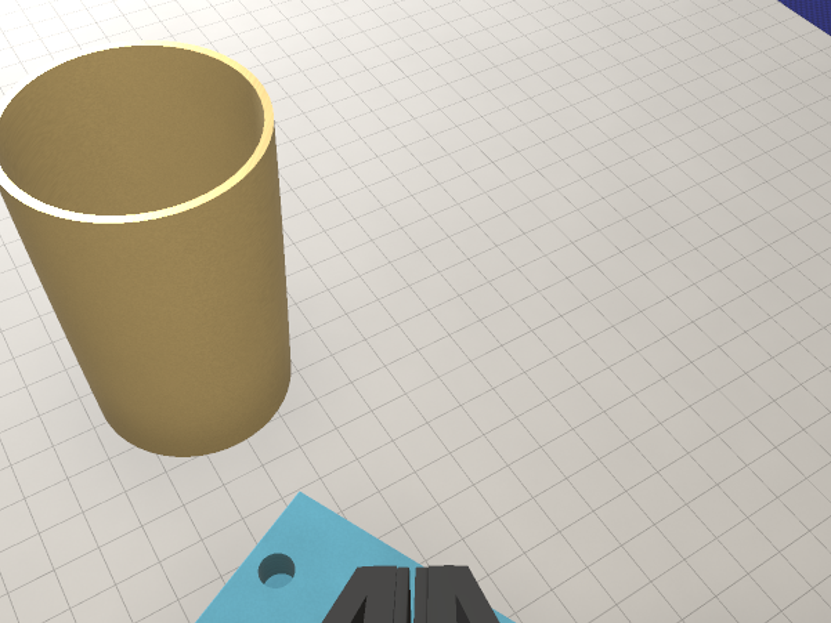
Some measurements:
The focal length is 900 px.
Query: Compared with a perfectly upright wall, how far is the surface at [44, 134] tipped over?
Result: Roughly 1 degree.
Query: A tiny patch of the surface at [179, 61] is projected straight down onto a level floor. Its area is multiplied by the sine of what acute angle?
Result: Roughly 0 degrees.
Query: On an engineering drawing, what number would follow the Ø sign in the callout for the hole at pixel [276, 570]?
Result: Roughly 12 mm.
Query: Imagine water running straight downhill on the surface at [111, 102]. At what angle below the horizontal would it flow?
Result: Roughly 89 degrees.
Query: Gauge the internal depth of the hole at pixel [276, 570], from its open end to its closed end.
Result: Roughly 17 mm.
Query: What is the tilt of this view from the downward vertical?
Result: Roughly 39 degrees.
